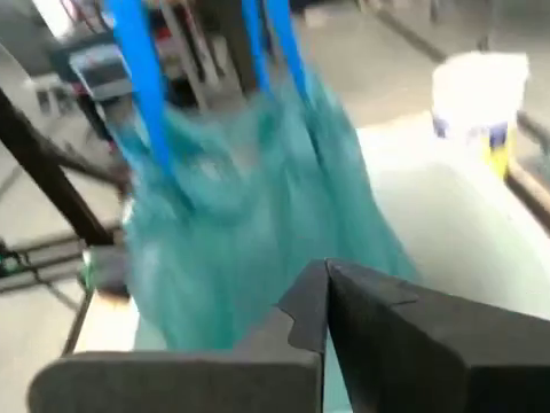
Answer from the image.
Input: I'm checking: pixel (112, 254) further than 1 m from the camera? Reply YES or NO.
Output: NO
Input: I'm checking: pixel (395, 72) further than 3.9 m from the camera? Reply YES or NO.
Output: NO
Input: I'm checking: pixel (497, 119) further than 1 m from the camera? Reply YES or NO.
Output: NO
Input: I'm checking: pixel (16, 23) further than 1 m from the camera? Reply YES or NO.
Output: YES
Input: I'm checking: pixel (78, 140) further than 2 m from the camera? Reply YES or NO.
Output: YES
